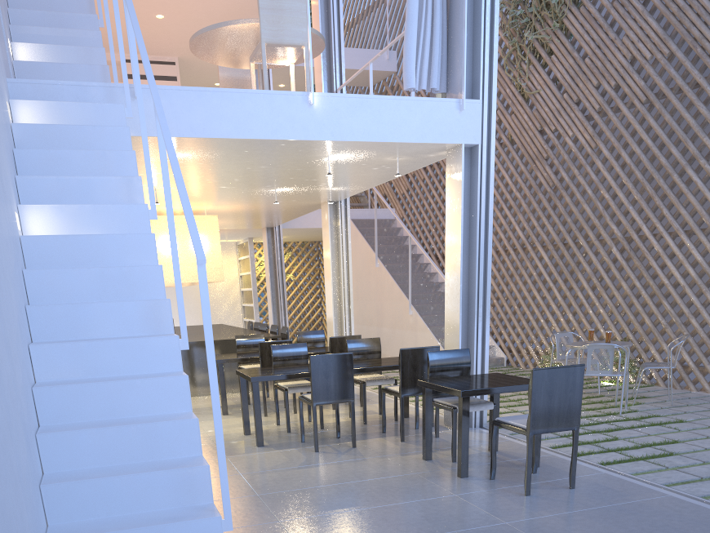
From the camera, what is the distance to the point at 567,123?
5289 millimetres

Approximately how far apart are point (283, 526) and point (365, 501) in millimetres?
333

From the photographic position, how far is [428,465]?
8.38 feet

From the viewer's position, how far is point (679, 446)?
272 centimetres

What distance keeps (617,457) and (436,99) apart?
5.39ft

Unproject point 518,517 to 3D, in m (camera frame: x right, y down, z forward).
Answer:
(0.50, 0.71, 1.91)

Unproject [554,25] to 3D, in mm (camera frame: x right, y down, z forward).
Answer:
(1324, -1478, 5405)

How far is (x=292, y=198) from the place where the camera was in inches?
189

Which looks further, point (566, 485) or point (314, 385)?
point (314, 385)

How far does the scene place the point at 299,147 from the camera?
3149 millimetres

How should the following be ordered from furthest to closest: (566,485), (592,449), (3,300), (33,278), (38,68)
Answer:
(38,68), (592,449), (566,485), (33,278), (3,300)

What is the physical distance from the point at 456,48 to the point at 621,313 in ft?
7.50

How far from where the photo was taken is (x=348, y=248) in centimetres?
505

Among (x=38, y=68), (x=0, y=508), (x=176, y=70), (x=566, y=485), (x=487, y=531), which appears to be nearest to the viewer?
(x=0, y=508)

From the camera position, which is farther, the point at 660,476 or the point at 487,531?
the point at 660,476

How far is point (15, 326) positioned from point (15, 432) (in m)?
0.38

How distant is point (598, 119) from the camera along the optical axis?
16.4ft

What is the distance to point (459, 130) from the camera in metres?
3.24

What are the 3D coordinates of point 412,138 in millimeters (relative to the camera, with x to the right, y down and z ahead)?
(236, -485, 3171)

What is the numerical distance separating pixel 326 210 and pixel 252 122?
209 centimetres

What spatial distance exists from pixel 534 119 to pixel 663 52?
3.57 ft

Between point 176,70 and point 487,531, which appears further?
point 176,70

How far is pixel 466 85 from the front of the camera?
3.34 metres
